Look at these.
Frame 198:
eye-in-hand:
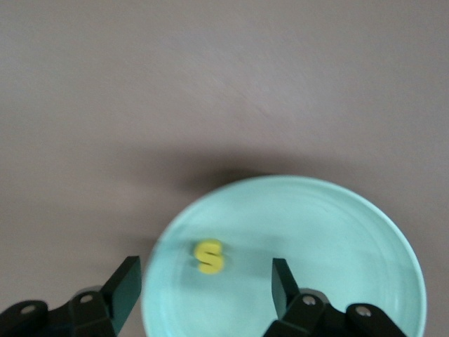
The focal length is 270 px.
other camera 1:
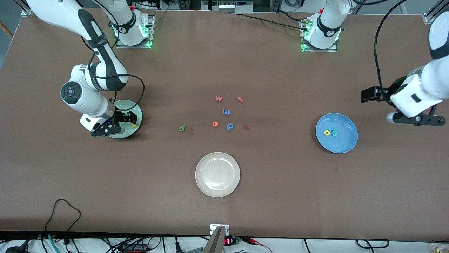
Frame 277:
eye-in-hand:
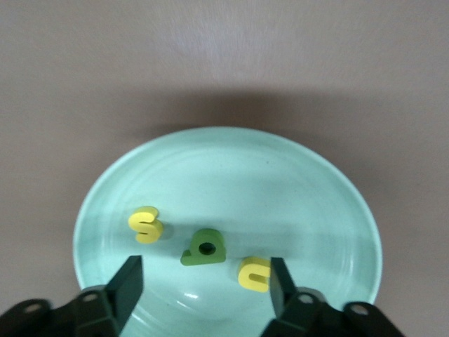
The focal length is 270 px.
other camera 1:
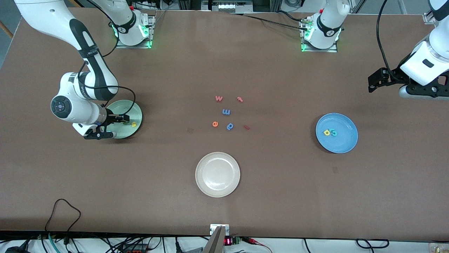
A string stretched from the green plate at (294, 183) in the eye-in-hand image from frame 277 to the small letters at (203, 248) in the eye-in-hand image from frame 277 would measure 7.9 cm.
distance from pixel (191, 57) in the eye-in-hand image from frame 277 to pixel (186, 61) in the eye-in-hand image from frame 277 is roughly 0.4 cm
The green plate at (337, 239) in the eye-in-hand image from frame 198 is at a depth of 20.3 cm.
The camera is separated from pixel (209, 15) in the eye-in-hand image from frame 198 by 18.8 cm.
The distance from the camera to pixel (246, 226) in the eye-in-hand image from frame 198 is 20.6 cm.
